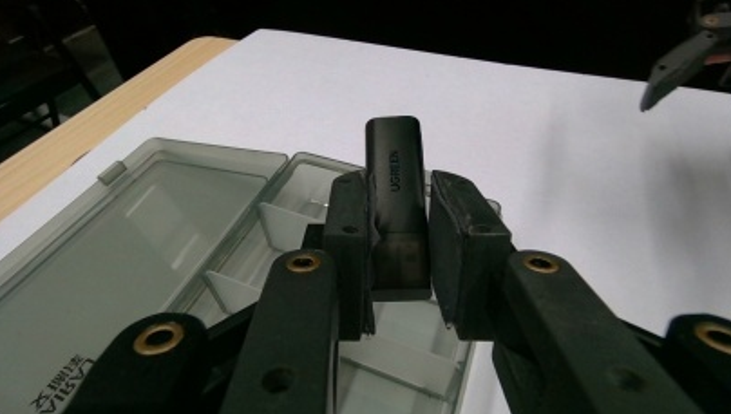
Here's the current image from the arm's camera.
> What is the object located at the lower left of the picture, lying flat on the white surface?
It is the lid of a translucent plastic case.
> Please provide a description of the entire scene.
A black two-fingered gripper holds a small black device marked UGREEN above an open, translucent plastic case with compartments. The case rests on a white sheet covering a light wooden table, and the background is dark. Part of another dark mechanical tool is visible at the upper right.
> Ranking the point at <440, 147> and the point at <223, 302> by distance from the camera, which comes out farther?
I think the point at <440, 147>.
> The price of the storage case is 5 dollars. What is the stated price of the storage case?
The stated price of the storage case is 5 dollars.
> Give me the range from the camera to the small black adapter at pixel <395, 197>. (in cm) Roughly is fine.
Close to 10 cm.
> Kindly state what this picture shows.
The picture shows a black robotic gripper with a small black device between its fingers, over an open compartmented plastic case on a white-covered table.
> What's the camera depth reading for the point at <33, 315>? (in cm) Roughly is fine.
Approximately 22 cm.
